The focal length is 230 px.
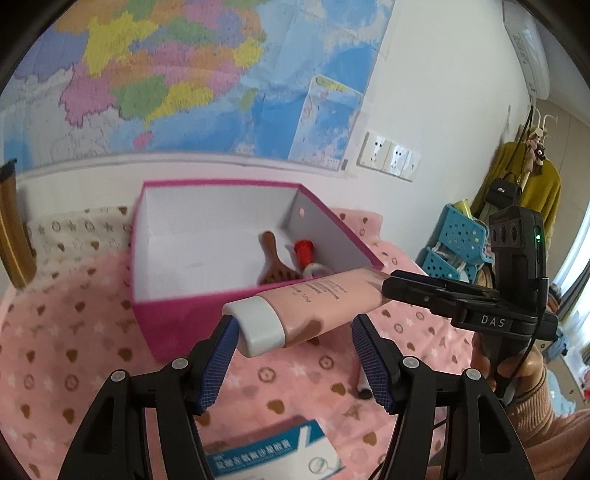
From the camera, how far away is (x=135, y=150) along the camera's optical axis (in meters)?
0.271

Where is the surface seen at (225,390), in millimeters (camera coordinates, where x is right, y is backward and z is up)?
(-74, -202, -137)

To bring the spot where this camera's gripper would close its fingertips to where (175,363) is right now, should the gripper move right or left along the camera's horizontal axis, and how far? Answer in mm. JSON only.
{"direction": "left", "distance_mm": 47}

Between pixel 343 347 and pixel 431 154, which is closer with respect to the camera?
pixel 343 347

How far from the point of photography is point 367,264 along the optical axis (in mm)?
311

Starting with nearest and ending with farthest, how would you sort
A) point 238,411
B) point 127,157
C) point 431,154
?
point 238,411 → point 127,157 → point 431,154

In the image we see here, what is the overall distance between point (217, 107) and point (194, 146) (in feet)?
0.252

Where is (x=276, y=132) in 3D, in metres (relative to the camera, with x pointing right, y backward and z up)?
(-0.035, -0.367, 0.233)

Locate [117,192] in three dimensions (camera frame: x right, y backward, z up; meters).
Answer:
(-0.314, -0.294, 0.118)

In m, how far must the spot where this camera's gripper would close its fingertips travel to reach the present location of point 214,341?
0.054

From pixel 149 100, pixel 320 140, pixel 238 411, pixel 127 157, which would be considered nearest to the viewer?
pixel 238 411

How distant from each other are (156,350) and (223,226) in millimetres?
271

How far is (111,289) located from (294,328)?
0.285 m

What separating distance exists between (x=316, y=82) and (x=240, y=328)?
1.403ft

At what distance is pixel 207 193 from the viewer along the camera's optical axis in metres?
0.348

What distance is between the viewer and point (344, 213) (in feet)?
1.781

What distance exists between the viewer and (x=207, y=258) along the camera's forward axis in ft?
1.142

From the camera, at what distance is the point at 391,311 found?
1.238ft

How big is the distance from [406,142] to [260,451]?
684mm

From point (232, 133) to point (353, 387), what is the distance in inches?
16.70

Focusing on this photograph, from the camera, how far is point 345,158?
0.467m

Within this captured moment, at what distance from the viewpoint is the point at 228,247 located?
38.2 centimetres

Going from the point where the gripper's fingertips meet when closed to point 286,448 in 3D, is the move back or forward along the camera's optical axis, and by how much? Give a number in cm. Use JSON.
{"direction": "forward", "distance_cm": 2.3}

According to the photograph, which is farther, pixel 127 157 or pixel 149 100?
pixel 127 157

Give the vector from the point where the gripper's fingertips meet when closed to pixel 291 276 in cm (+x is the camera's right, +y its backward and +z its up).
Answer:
(-0.7, -20.8, 1.1)

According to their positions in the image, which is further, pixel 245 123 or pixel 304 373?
pixel 245 123

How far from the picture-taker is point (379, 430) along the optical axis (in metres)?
0.197
